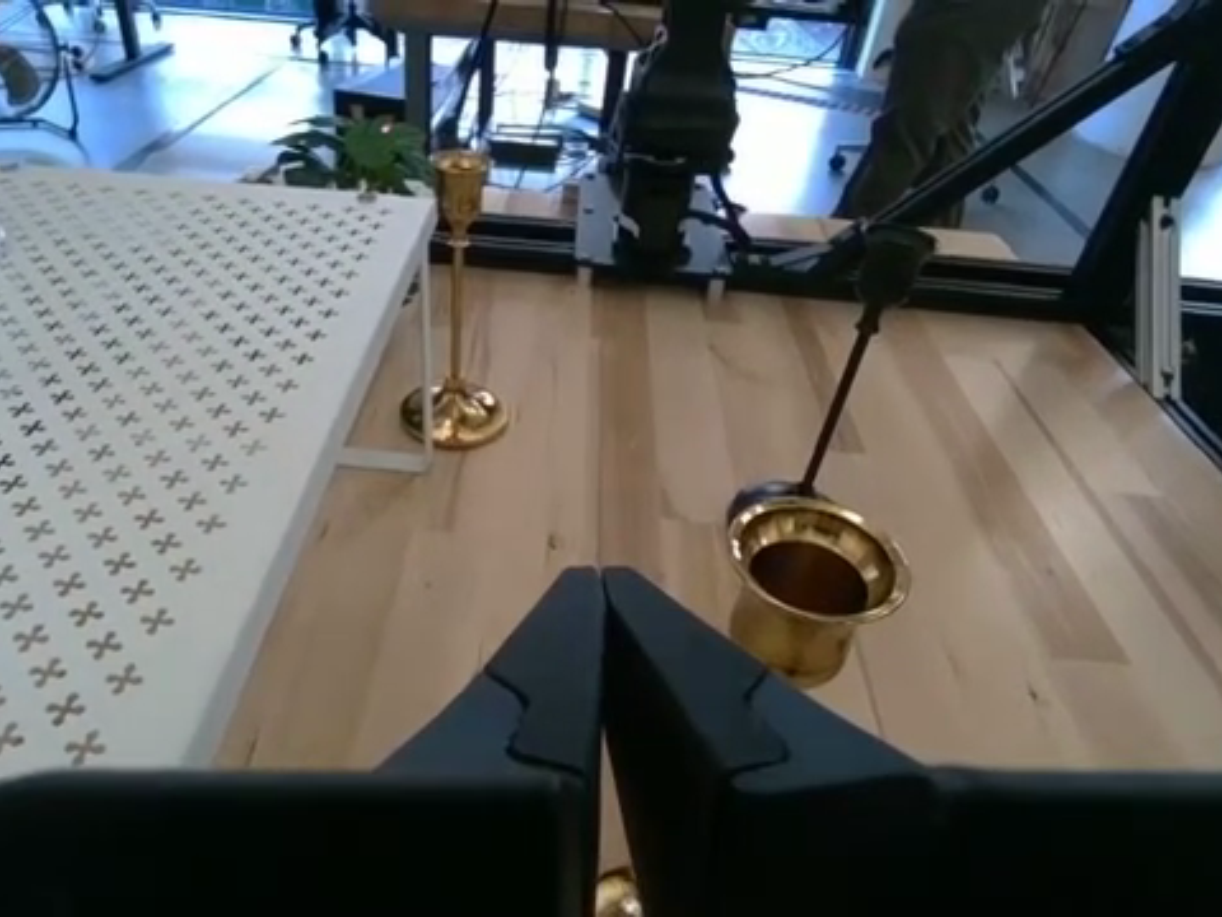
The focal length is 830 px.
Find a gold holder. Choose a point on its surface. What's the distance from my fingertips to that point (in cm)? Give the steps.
Where the fingertips would meet: at (605, 610), depth ≈ 11.0 cm
Gold holder: at (467, 408), depth ≈ 51.1 cm
Forward = object depth - fingertip depth = 51.1 - 11.0 = 40.1 cm
Right of the fingertips ≈ -4.8 cm
Down from the fingertips ≈ -5.4 cm
Straight-line distance = √(forward² + right² + down²) = √(40.1² + (-4.8)² + (-5.4)²) = 40.7 cm
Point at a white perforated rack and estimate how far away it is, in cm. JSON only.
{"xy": [8, 518], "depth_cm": 20.6}
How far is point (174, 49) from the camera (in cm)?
425.3
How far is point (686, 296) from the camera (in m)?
0.683
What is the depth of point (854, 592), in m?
0.159
